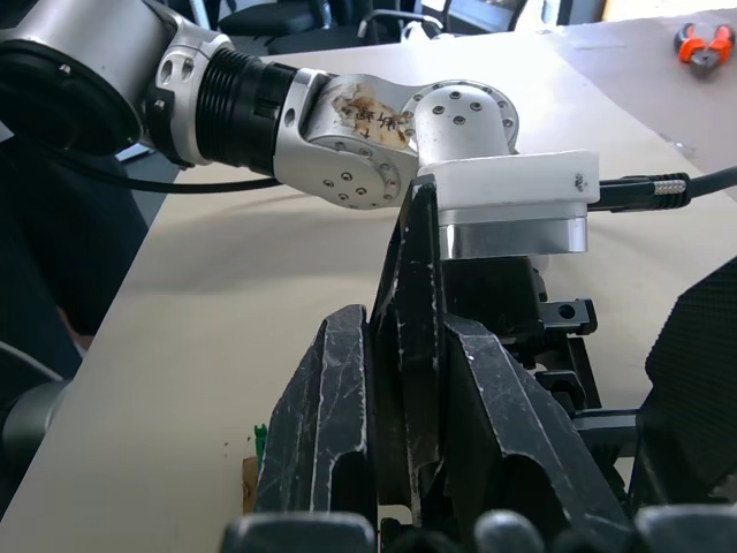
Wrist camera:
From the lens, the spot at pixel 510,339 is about 156 millimeters away.
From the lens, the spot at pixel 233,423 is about 191 millimeters away.
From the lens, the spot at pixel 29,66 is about 182 millimeters away.
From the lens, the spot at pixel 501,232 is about 126 millimeters away.
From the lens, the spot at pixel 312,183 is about 224 millimeters away.
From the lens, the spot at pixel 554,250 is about 126 millimeters away.
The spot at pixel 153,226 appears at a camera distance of 305 millimeters.
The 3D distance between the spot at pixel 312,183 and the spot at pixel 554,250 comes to 132 millimeters.
